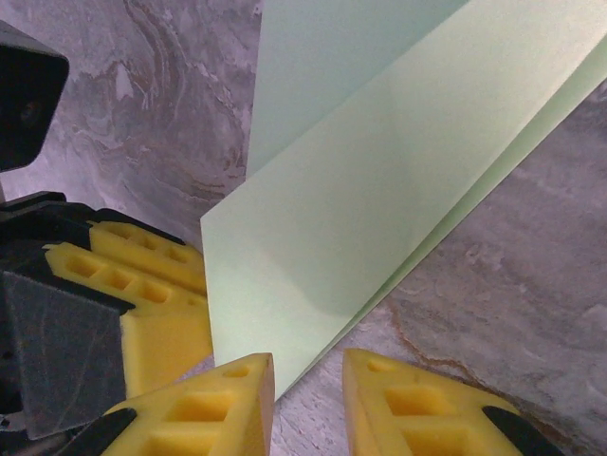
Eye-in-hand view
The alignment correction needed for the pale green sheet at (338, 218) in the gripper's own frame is 8 millimeters right and 32 millimeters up.
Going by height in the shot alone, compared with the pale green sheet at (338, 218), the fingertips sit lower.
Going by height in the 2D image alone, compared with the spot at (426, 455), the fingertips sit higher.
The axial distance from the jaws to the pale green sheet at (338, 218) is 22 millimeters.
